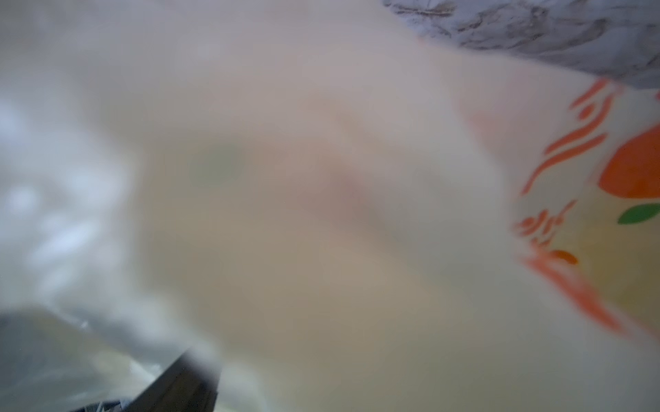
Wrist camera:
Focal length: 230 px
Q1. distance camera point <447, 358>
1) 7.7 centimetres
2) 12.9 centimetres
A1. 1

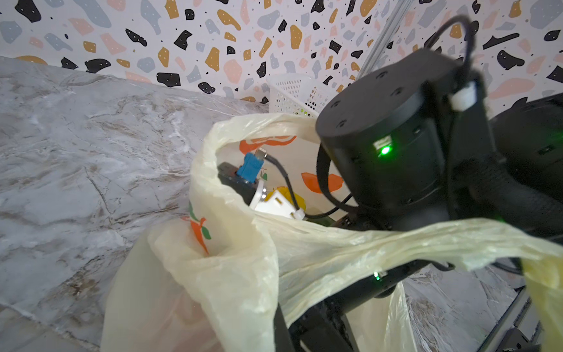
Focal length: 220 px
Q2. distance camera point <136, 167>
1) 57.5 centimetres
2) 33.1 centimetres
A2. 2

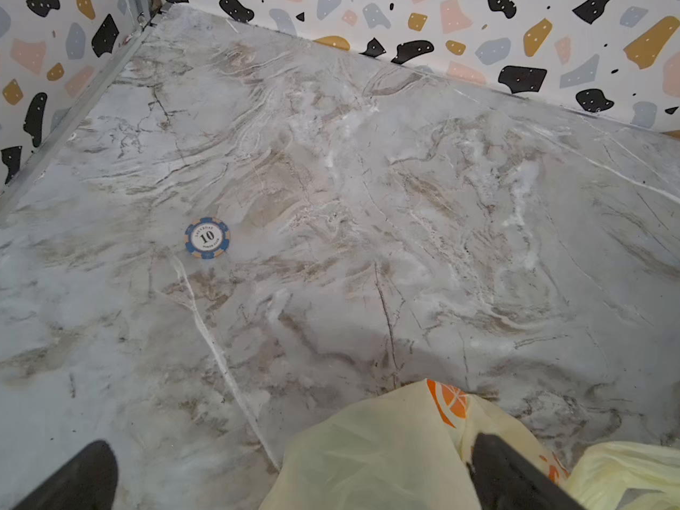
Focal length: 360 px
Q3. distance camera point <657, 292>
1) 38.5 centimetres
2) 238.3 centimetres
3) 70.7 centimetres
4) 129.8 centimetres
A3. 1

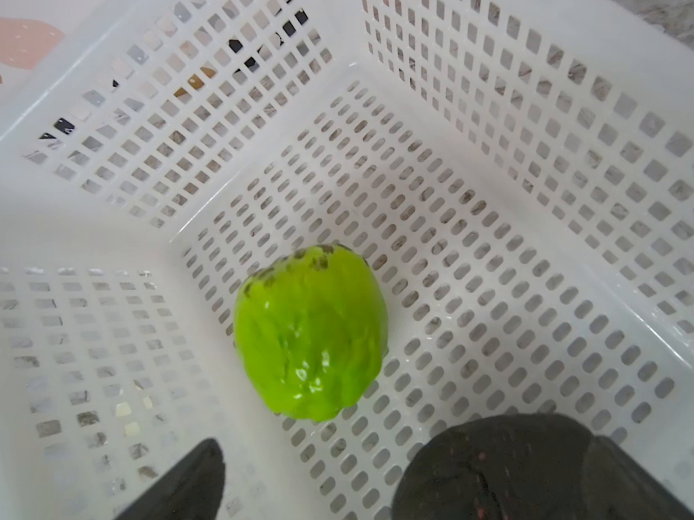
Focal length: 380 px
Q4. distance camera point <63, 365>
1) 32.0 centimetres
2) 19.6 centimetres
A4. 2

